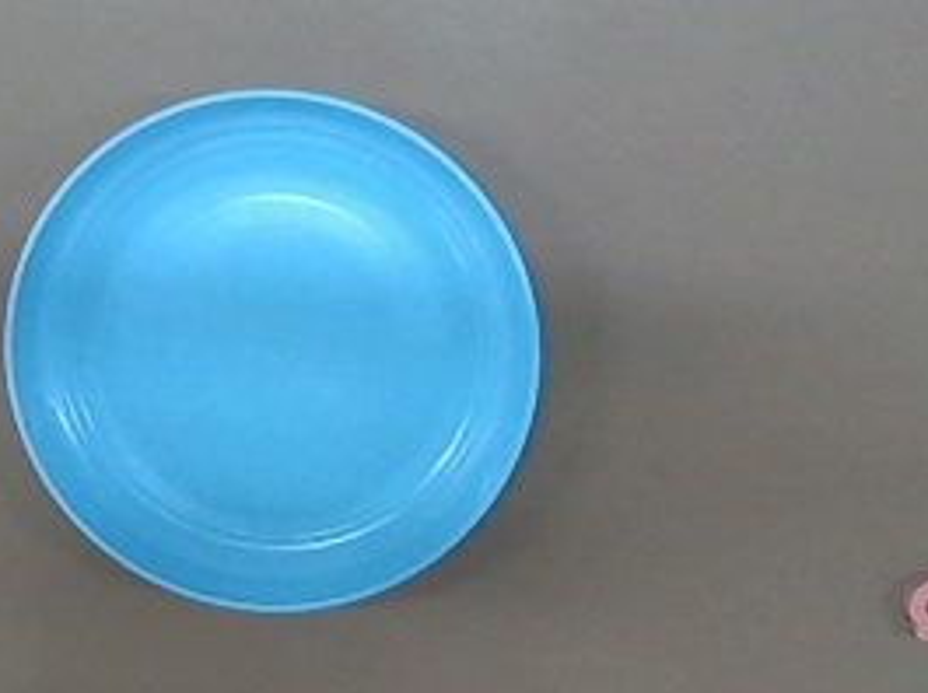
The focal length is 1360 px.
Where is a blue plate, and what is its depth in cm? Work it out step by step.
Position in the image: (271, 341)
Edges: (5, 351), (537, 351)
Size in the image = 537 − 5 = 532 px
Actual size ≈ 19.7 cm
Distance = focal length × actual size ÷ size in the image = 1360 × 19.7 ÷ 532 = 50.4 cm
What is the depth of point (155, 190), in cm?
50.5
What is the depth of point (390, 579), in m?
0.520
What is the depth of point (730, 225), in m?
0.511
